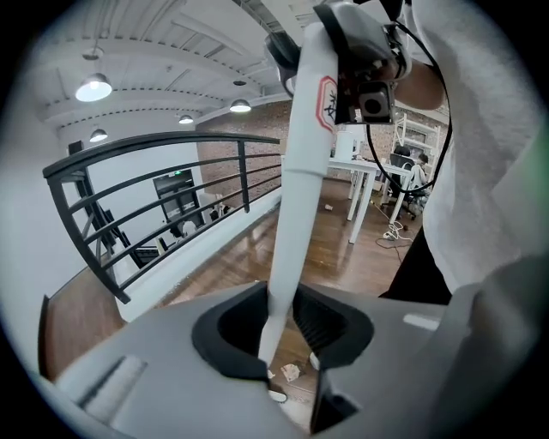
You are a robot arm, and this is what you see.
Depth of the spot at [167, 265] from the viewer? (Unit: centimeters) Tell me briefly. The spot at [167, 265] is at a depth of 80.6 cm.
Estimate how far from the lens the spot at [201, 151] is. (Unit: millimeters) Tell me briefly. The spot at [201, 151] is at a depth of 5488 mm.
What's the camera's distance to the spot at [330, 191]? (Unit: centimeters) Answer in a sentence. Along the camera's viewing axis, the spot at [330, 191] is 272.4 cm out.
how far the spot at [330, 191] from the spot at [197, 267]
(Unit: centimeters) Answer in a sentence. The actual distance between the spot at [330, 191] and the spot at [197, 267] is close to 275.5 cm.
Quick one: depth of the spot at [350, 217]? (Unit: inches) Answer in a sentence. The distance between the lens and the spot at [350, 217] is 63.0 in.
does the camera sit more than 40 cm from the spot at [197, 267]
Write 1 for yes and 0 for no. 1
